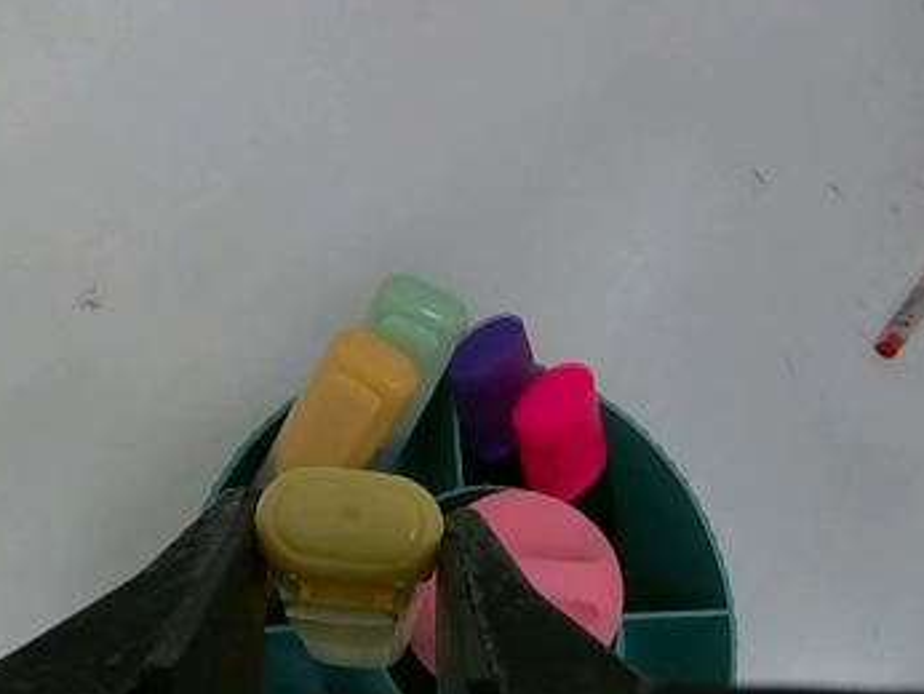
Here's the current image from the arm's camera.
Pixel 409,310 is 12.9 cm above the table.
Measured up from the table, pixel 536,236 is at 0.0 cm.
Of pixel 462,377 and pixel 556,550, pixel 462,377 is lower.
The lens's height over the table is 35.8 cm.
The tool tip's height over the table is 21.1 cm.
